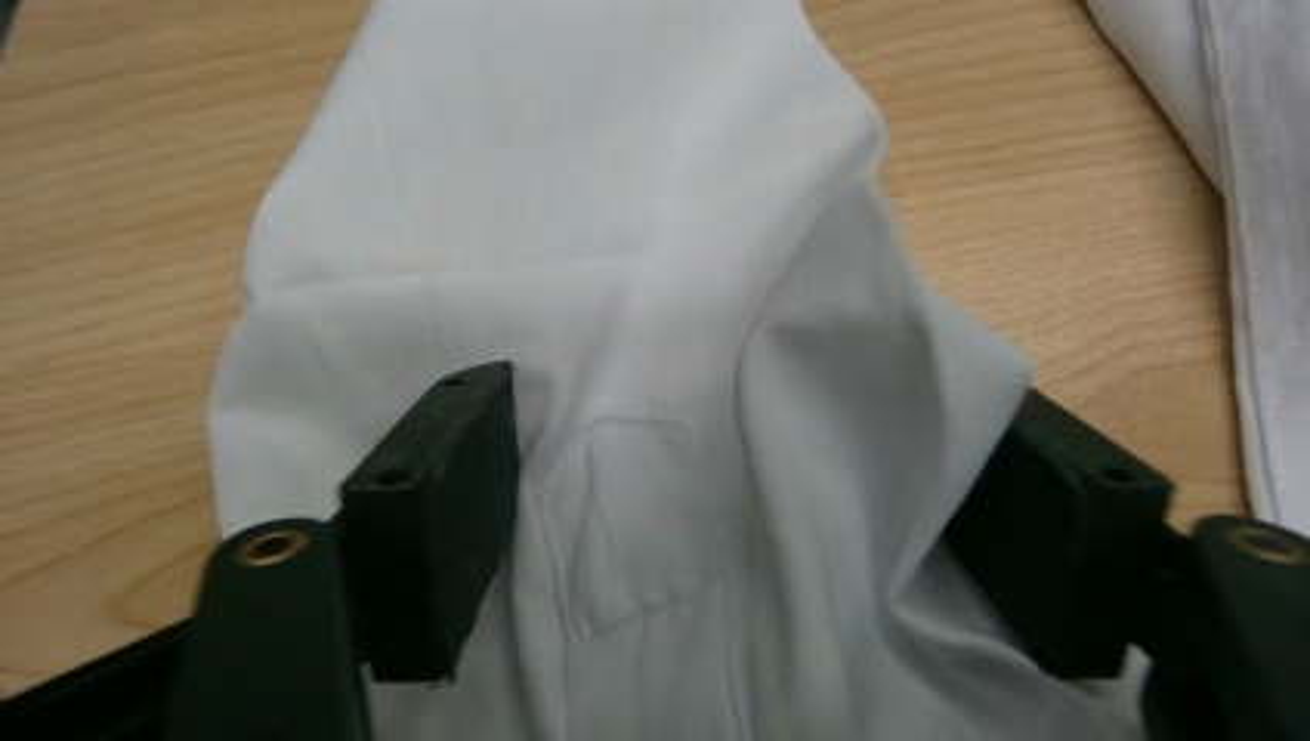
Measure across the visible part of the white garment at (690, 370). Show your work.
True span ≈ 10.8 cm
Edge pixels: (220, 370), (1024, 370)
Span in pixels = 1024 − 220 = 804 px
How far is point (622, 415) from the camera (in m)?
0.098
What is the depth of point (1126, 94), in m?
0.144
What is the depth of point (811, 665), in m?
0.081
